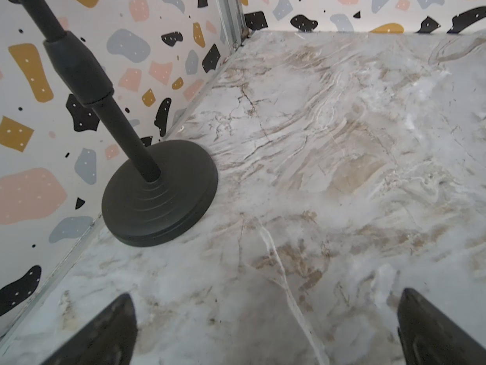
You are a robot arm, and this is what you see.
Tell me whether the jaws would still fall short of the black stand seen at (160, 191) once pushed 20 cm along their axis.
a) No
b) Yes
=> a)
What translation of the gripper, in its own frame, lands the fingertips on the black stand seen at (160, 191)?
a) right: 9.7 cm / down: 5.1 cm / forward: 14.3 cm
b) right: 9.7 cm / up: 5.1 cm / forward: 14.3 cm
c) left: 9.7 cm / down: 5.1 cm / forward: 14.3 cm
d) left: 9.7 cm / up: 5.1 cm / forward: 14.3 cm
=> c)
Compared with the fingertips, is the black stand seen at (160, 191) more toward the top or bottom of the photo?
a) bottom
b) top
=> b)
